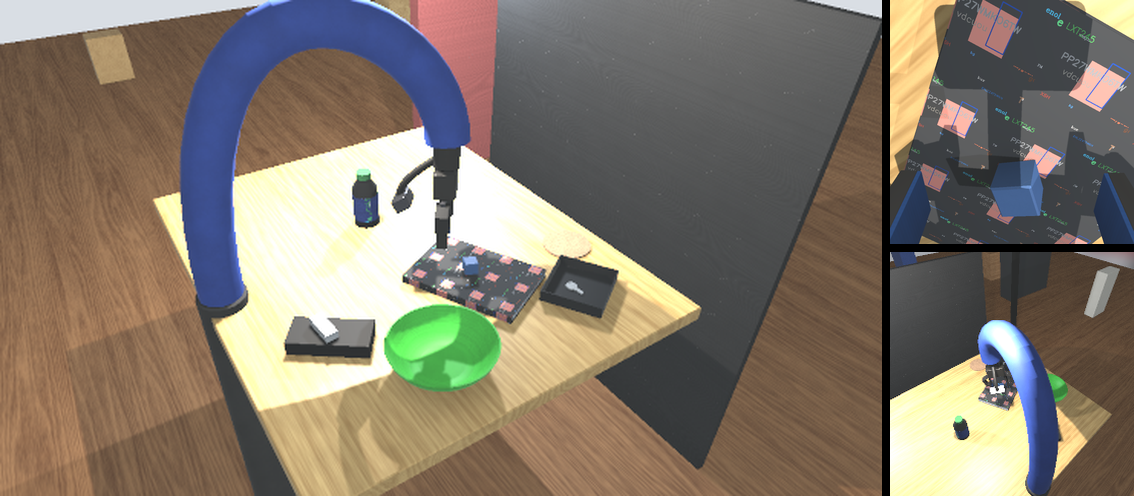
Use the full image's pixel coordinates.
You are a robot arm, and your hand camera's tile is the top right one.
1. quick q: the book seen at (1042, 114) under 23 cm from the cam? Yes or no?
yes
2. Quick one: the block seen at (1018, 188) or the point at (1044, 169), which is farther out from the camera?
the point at (1044, 169)
3. Let me know whether the point at (1013, 75) is farther from the camera than 20 cm. Yes or no?
no
4. The point at (1047, 68) or the point at (922, 155), which one's closer?
the point at (1047, 68)
